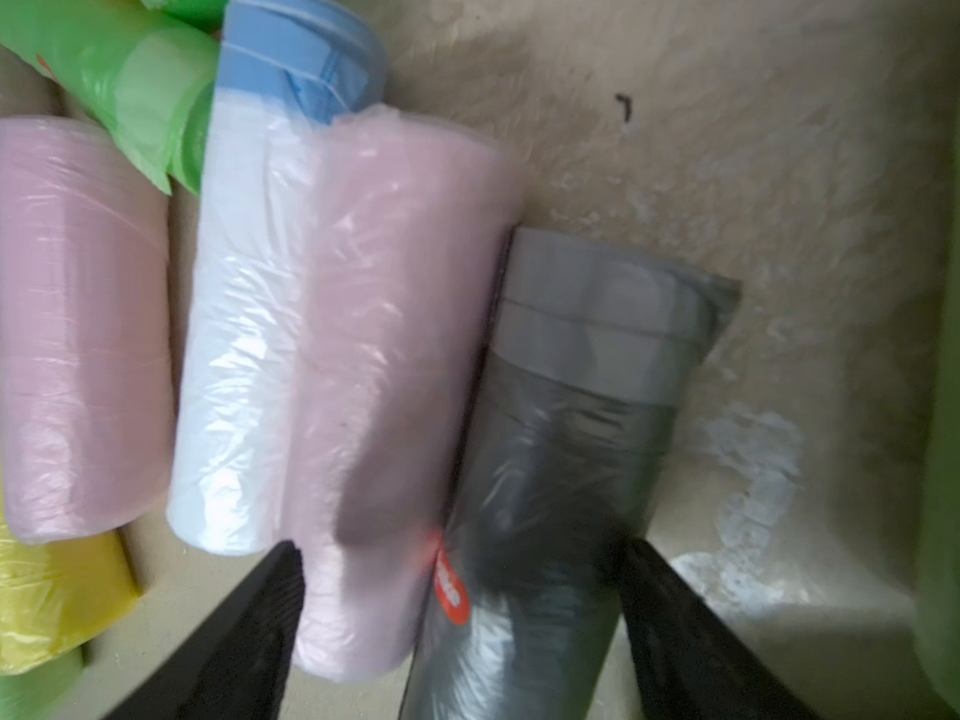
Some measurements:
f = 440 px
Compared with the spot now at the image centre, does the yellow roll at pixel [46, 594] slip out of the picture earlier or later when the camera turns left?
later
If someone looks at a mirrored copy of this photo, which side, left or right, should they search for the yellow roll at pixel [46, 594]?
right
